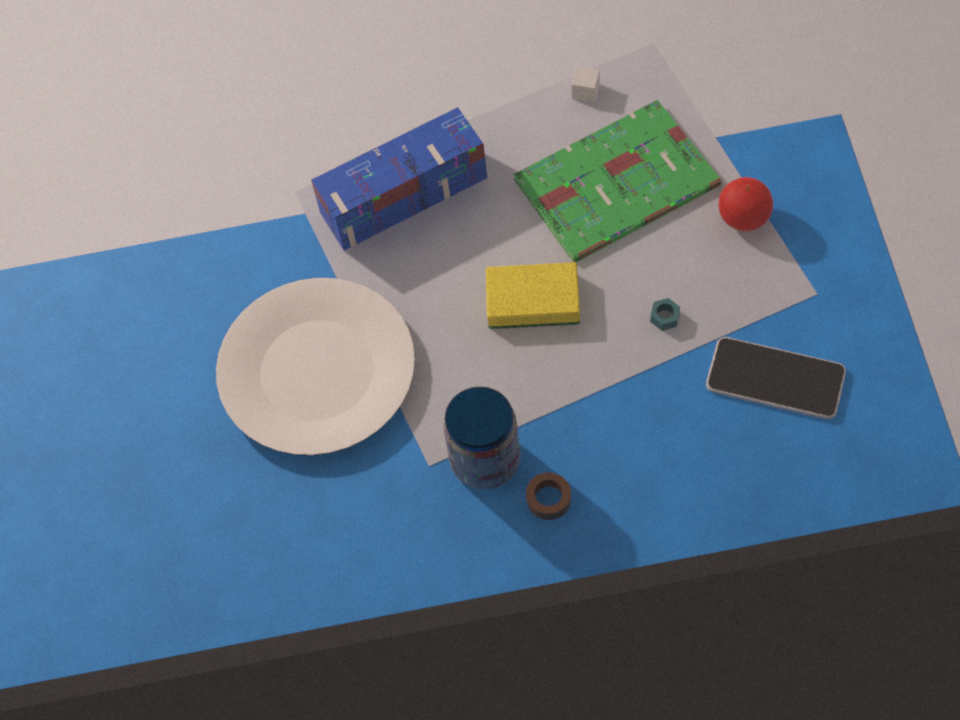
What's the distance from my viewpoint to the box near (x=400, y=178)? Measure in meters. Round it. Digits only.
2.1
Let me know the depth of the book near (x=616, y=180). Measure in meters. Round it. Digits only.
2.1
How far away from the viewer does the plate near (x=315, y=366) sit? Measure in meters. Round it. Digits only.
2.0
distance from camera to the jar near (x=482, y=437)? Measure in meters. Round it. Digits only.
1.8
